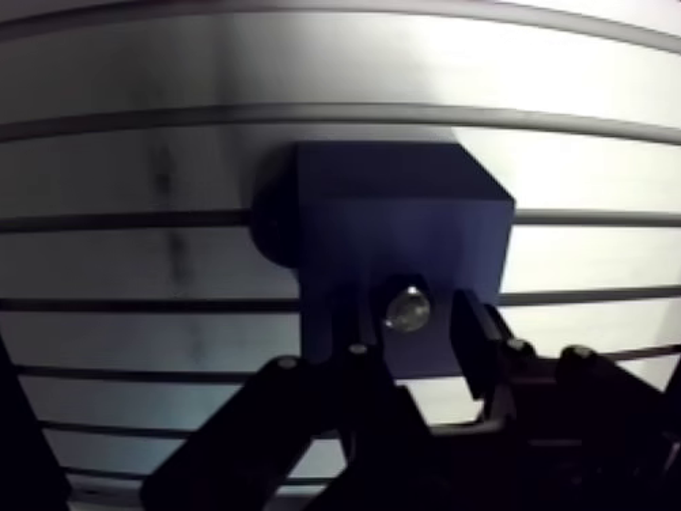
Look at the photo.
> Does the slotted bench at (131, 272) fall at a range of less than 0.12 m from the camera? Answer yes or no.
no
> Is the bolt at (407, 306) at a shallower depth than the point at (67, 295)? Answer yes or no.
yes
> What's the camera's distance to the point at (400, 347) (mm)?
195
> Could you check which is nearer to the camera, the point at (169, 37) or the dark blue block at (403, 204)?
dark blue block at (403, 204)
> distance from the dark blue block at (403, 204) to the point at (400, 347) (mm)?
57
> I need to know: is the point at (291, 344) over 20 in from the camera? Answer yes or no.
no
